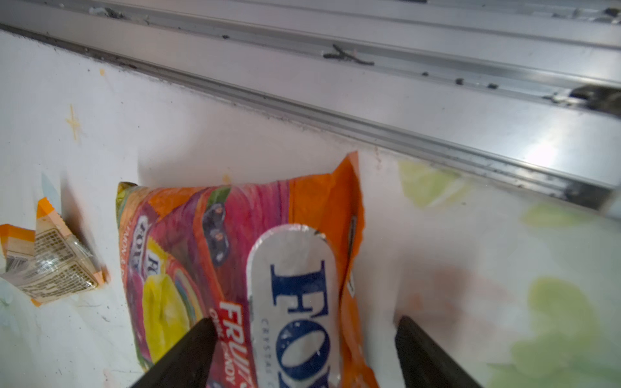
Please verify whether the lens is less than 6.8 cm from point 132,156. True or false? false
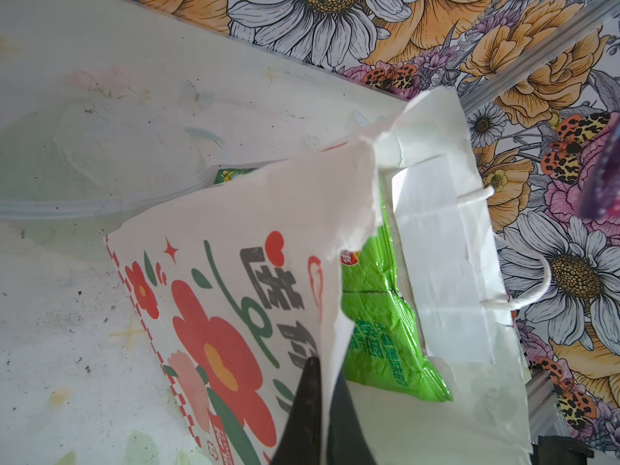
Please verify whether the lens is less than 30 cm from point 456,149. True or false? true
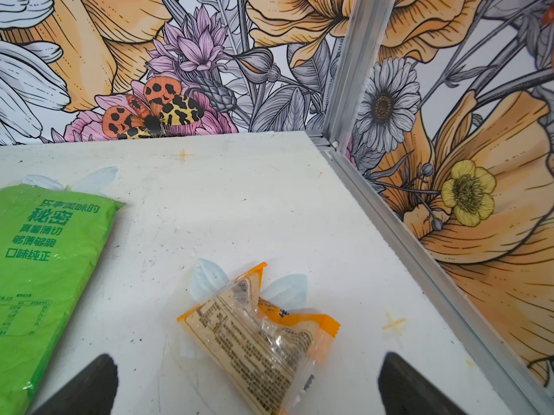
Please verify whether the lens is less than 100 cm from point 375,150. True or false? true
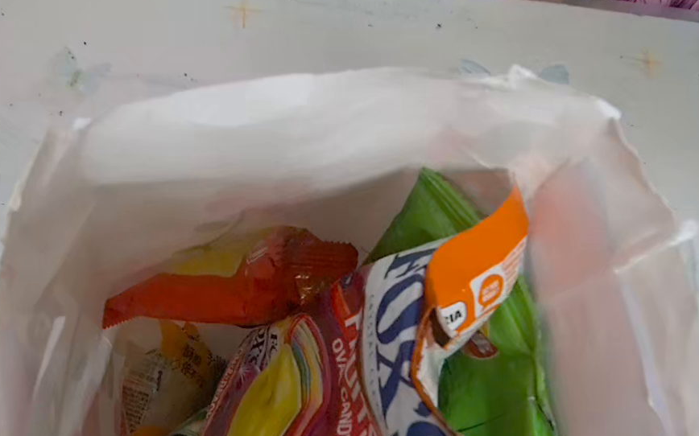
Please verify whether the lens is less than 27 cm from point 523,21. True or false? false
